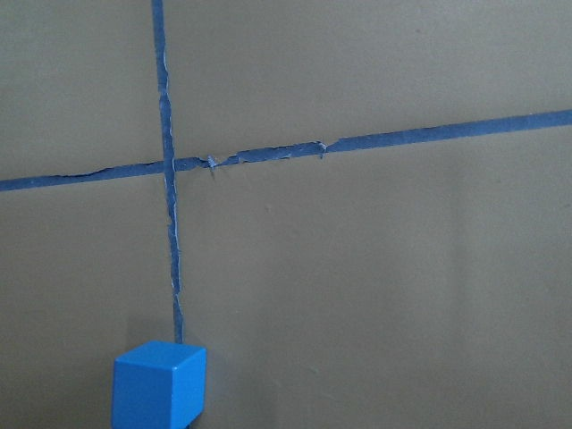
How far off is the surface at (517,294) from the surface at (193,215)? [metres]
It comes to 0.242 m.
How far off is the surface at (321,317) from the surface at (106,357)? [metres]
It comes to 0.187 m.
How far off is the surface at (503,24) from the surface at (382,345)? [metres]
It comes to 0.239 m.
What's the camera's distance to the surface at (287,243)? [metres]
Maybe 0.314 m.
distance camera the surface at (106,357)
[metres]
The surface at (106,357) sits about 0.347 m away.
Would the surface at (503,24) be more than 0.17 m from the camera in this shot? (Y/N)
Y
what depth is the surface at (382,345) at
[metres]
The depth is 0.296 m.
